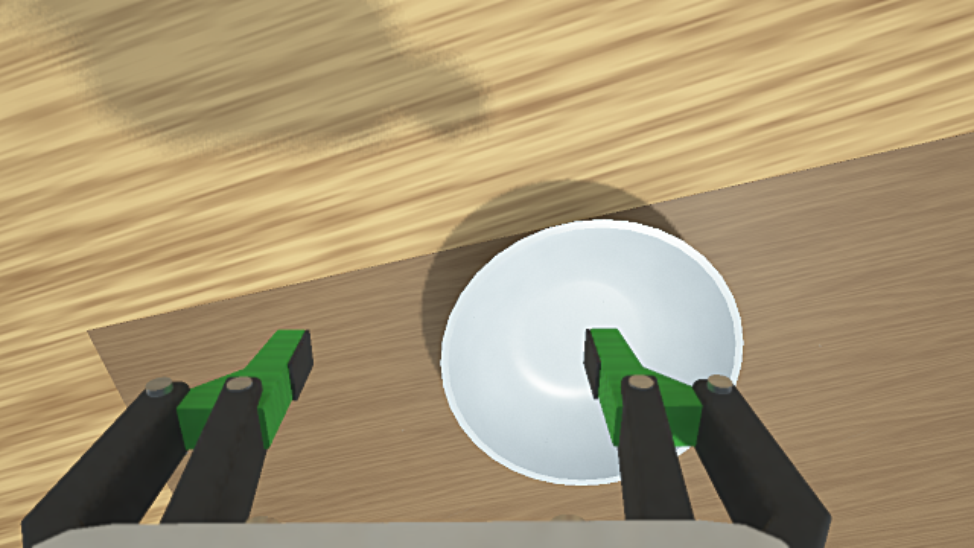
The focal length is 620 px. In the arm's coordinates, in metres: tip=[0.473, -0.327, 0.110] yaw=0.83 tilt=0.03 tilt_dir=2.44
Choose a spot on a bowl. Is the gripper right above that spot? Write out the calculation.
Bowl: pixel (541, 334)
Going straight down, the gripper lands at: (462, 205)
Error right in the picture ≈ 0.035 m
Error up in the picture ≈ -0.057 m
Picture right, in the arm's axes = (cos(yaw), sin(yaw)) = (cos(0.83), sin(0.83)) = (0.675, 0.738)
Picture up, in the arm's axes = (-sin(yaw), cos(yaw)) = (-0.738, 0.675)
Move = error right * picture right + error up * picture up = 0.035 * (0.675, 0.738) + (-0.057) * (-0.738, 0.675) = (0.066, -0.013) m
Target = tip + move = (0.473, -0.327) + (0.066, -0.013) = (0.539, -0.340) m
Length of the move = sqrt(0.066^2 + (-0.013)^2) = 0.067 m
Lined up (within 0.02 m)? 0.067 >= 0.02, so no
